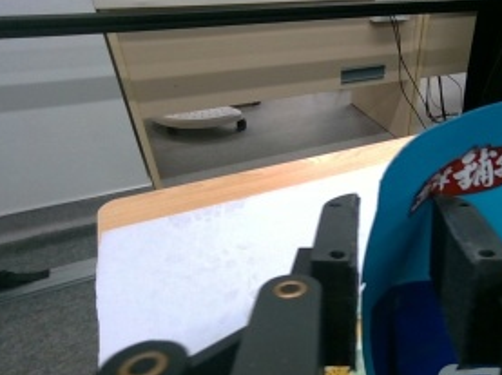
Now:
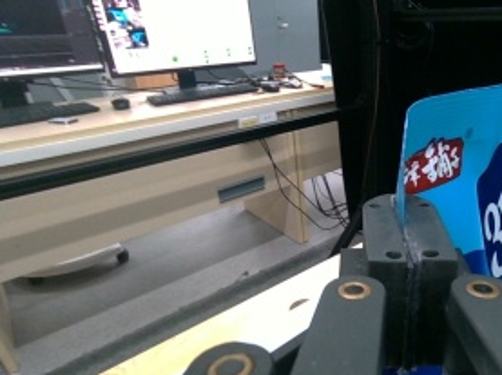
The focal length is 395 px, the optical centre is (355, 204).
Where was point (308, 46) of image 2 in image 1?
out of view
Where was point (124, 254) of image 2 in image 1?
[242, 122]
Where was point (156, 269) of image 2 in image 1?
[270, 140]
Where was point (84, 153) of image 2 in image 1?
[239, 5]
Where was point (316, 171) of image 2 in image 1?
[435, 70]
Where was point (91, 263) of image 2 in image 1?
[215, 124]
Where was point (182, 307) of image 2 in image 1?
hidden
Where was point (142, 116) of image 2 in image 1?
out of view
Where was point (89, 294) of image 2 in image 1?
[214, 150]
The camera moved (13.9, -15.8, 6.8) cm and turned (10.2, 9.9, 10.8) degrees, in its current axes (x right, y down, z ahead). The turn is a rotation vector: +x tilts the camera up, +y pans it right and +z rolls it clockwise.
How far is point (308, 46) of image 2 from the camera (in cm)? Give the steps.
Same point in image 1: out of view, so can't triangulate
Depth by eye ≈ 478.5 cm
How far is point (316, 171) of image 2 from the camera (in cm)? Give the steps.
Same point in image 1: (435, 70)
Lens distortion: small
Corrected for the turn = (435, 70) rotated by (-10.2, -9.9, -10.8) degrees = (346, 140)
Disparity in y = 140 - 171 = -31 px
Pixels from centre = 140 - 204 = -64 px
Depth = (focal length × move down - pixels from centre × move ahead) / disparity = (395 × (-15.8) - (-64) × 6.8) / (-31) = (-6241 - (-435.2)) / (-31) = -5805.8 / (-31) = 187.3 cm
